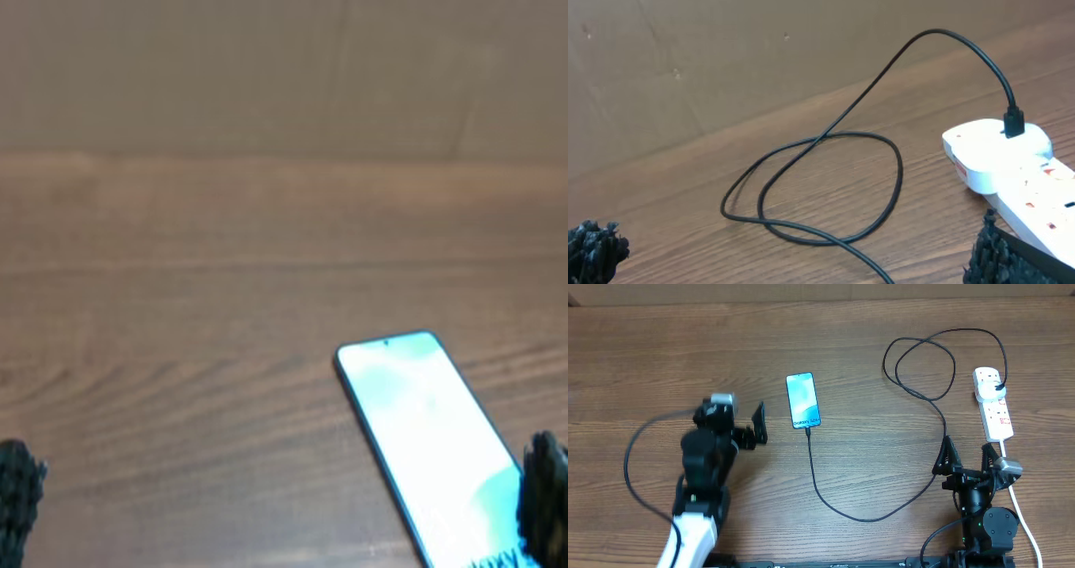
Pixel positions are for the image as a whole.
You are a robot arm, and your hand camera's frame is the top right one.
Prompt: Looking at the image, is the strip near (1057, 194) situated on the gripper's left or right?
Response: right

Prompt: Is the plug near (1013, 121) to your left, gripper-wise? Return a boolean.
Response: false

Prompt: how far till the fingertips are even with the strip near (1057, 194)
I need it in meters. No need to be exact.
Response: roughly 0.15 meters

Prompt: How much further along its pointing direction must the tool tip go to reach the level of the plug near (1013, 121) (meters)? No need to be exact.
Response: roughly 0.19 meters

